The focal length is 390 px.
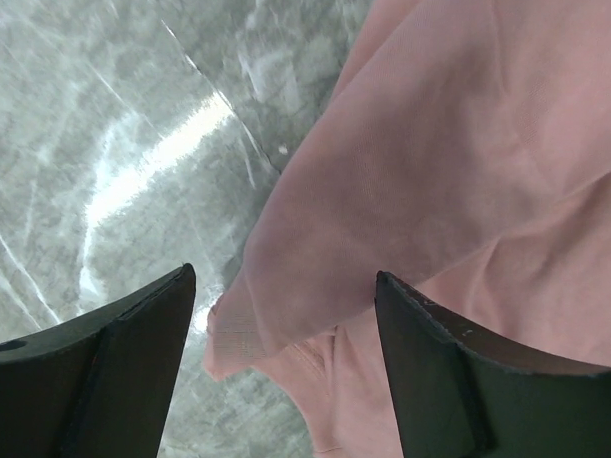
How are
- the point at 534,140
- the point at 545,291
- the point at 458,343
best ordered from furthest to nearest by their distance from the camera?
the point at 545,291 > the point at 534,140 > the point at 458,343

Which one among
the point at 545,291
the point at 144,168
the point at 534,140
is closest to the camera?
the point at 534,140

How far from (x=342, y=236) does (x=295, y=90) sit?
0.074m

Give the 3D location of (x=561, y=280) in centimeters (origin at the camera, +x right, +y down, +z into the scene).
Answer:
(10.3, 2.1, 15.7)

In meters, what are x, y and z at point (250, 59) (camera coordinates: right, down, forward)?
(-0.024, -0.075, 0.172)

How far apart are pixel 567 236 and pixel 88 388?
6.66 inches

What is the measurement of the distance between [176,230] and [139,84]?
69mm

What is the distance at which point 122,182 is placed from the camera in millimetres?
185

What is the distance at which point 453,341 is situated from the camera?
0.081 m

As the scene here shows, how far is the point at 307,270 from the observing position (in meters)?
0.153

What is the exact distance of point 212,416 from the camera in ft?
0.742

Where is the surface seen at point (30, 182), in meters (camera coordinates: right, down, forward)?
(-0.131, -0.022, 0.183)

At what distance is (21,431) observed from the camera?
60 millimetres

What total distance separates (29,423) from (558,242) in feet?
0.580

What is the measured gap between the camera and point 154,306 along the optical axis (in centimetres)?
10.9

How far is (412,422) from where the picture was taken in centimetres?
10.1

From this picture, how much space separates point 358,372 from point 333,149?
0.359ft

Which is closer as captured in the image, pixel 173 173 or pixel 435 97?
pixel 435 97

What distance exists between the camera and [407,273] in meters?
0.148

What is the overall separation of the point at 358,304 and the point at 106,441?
98 millimetres

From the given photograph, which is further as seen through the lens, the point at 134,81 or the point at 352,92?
the point at 134,81

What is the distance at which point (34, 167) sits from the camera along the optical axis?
181 mm

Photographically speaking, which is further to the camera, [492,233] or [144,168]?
[144,168]
